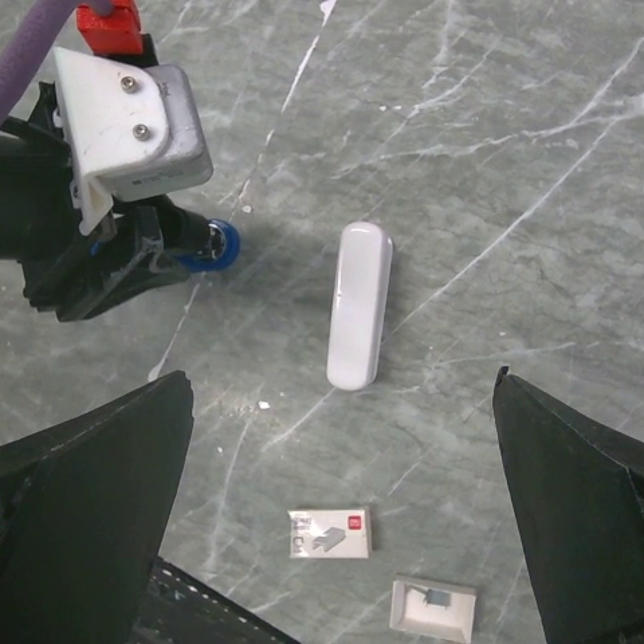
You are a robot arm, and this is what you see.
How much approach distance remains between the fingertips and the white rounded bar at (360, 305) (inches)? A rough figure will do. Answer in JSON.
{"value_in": 5}
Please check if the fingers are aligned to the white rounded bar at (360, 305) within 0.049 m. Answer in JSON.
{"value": false}
